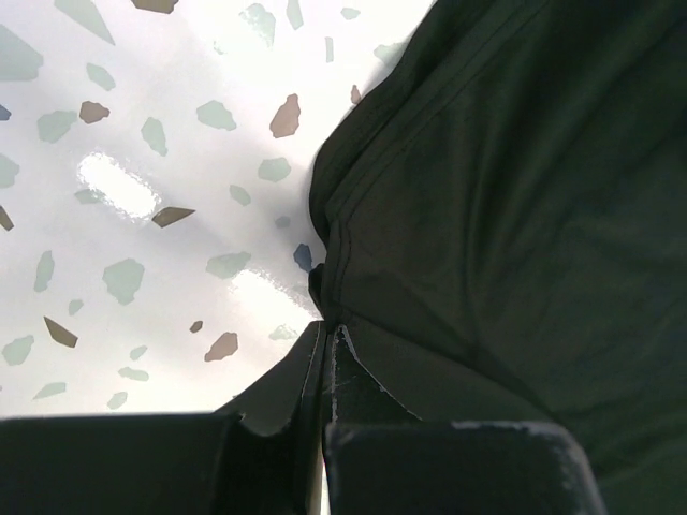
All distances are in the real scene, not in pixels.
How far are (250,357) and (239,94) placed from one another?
13.1 centimetres

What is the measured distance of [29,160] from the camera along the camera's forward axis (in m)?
0.170

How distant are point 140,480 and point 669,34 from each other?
30.2cm

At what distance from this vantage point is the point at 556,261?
0.254 metres

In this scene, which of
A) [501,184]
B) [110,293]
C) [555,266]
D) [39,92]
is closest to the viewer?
[39,92]

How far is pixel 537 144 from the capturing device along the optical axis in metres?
0.223

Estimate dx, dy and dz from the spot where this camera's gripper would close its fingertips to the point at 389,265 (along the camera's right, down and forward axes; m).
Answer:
(0.029, -0.022, 0.078)

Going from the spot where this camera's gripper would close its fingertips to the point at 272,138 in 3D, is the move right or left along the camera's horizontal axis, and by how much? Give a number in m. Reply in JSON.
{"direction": "left", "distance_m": 0.028}

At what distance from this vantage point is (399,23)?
192 millimetres

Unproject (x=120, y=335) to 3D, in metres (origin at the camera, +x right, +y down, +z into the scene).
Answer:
(-0.111, 0.036, 0.200)

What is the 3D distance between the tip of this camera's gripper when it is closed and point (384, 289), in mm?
87

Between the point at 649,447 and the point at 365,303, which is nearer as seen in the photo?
the point at 365,303

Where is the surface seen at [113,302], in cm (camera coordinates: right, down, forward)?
(-11.1, 1.9, 19.5)

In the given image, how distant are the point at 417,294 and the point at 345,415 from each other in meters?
0.168

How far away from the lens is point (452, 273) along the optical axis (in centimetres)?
23.6

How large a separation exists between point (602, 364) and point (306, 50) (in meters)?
0.272

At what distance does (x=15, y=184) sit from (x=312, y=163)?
125 mm

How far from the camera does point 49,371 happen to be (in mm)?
197

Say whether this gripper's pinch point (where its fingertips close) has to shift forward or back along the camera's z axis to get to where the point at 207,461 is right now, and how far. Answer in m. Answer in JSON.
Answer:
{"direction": "back", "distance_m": 0.116}

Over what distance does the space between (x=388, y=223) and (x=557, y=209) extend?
10.5 centimetres

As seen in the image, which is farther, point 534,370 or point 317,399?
point 534,370

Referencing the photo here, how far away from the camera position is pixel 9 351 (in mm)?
189

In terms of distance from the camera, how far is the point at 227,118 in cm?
18.4

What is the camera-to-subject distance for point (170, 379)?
214 millimetres

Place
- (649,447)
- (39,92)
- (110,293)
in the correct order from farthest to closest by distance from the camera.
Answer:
(649,447)
(110,293)
(39,92)

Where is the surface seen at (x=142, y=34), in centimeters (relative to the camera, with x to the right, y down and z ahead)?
(-8.4, -9.1, 16.7)

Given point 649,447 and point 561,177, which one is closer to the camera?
point 561,177
